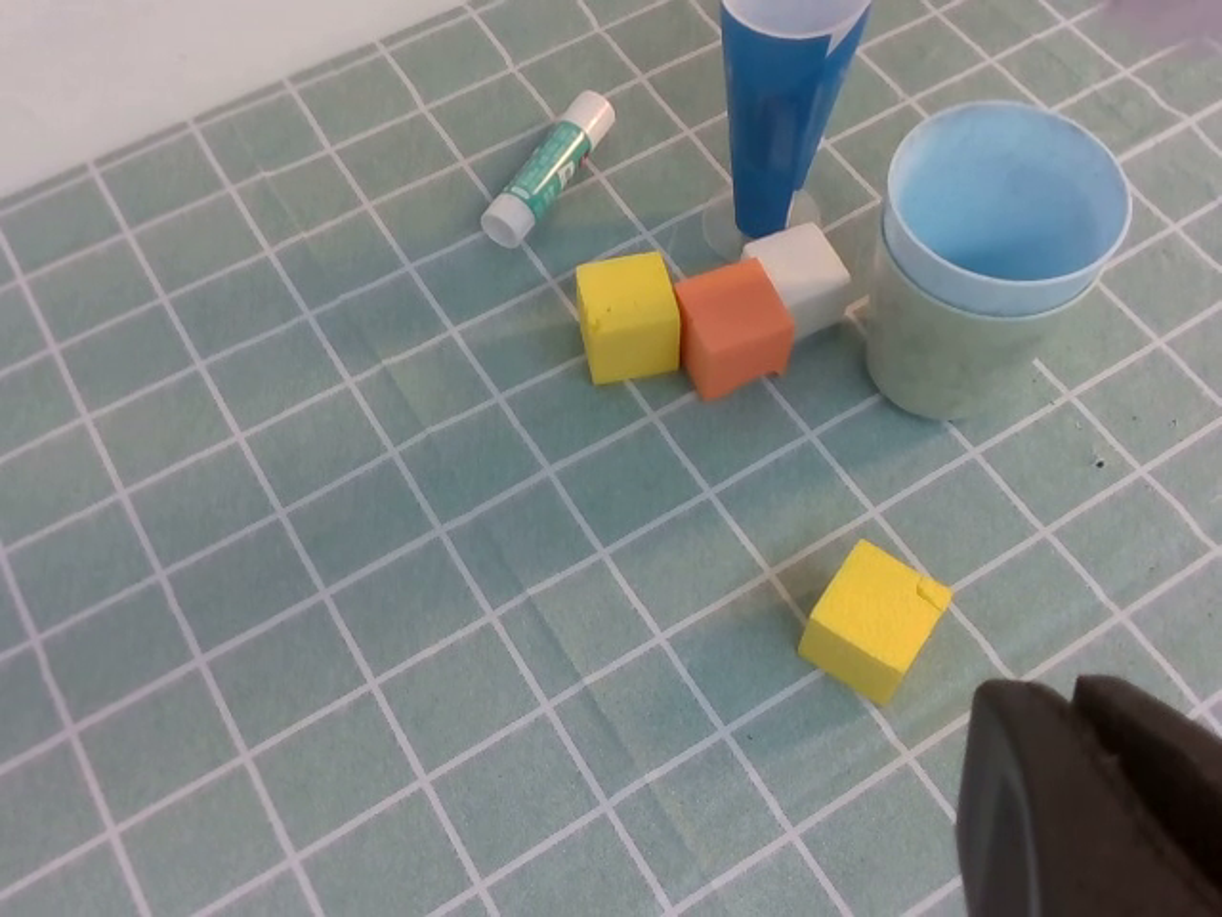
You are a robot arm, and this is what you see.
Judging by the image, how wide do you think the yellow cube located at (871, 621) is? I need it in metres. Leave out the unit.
0.034
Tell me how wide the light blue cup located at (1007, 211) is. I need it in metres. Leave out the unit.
0.075
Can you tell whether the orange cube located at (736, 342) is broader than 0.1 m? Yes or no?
no
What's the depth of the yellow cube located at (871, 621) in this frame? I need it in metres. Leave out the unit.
0.378
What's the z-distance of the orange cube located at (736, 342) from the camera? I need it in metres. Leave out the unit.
0.433
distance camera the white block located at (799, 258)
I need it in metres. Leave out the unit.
0.459
